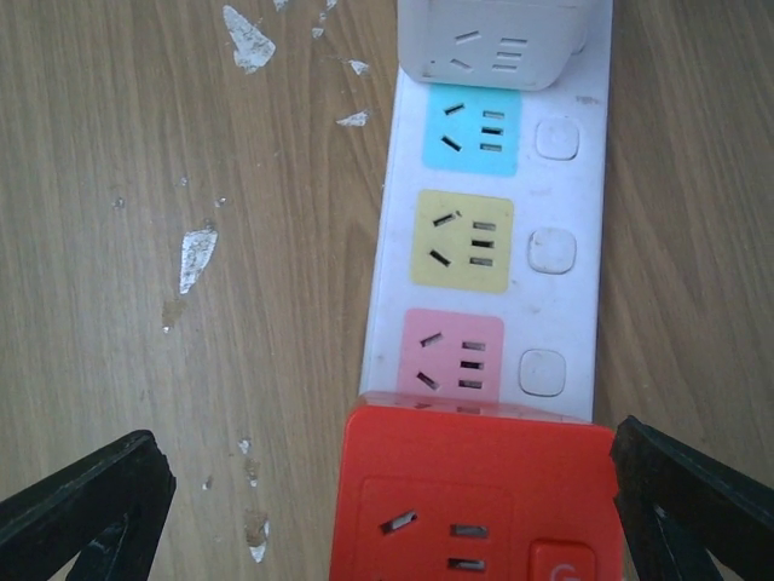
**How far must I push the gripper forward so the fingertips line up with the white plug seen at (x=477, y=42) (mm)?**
Around 97 millimeters to go.

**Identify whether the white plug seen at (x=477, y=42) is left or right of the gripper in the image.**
The white plug seen at (x=477, y=42)? right.

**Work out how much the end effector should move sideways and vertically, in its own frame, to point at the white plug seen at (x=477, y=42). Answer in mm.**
Move 27 millimeters to the right and 77 millimeters up.

